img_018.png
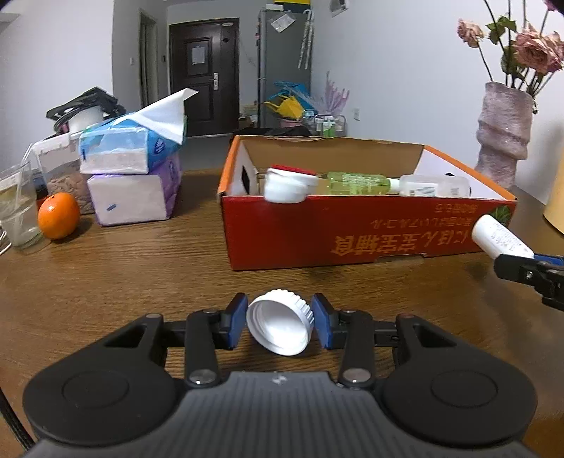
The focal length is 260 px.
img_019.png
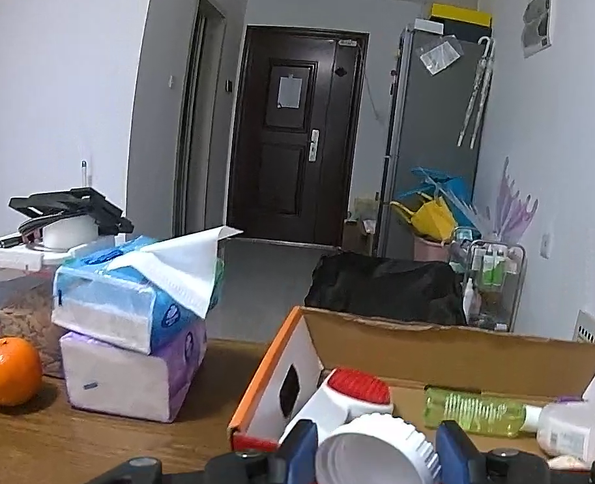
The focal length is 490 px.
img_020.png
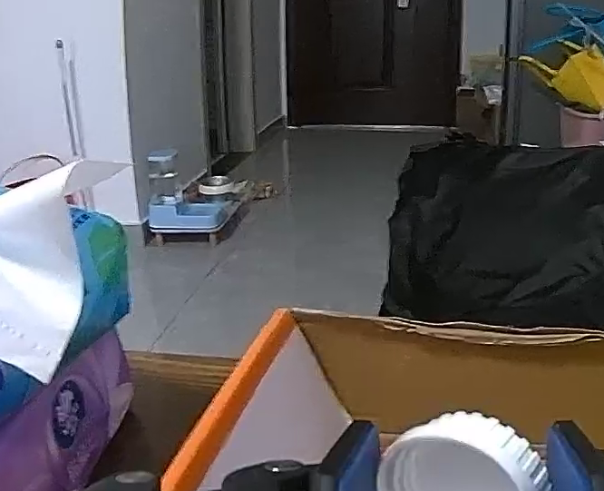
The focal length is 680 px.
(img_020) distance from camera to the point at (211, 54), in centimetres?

353.1 centimetres

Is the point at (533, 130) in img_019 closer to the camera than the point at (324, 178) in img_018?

No

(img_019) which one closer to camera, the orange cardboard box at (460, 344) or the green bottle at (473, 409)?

The green bottle

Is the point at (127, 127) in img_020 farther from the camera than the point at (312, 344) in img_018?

Yes

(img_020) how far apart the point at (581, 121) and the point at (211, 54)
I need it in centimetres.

202.3 centimetres

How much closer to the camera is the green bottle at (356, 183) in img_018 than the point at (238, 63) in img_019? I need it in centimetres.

428.2 centimetres

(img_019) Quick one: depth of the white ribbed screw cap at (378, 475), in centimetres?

14.2 centimetres

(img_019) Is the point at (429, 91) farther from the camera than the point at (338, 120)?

No

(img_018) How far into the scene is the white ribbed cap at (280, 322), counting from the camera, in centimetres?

15.4 centimetres

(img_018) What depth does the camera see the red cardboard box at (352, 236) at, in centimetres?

21.9 centimetres

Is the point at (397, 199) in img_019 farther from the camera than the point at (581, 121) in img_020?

Yes

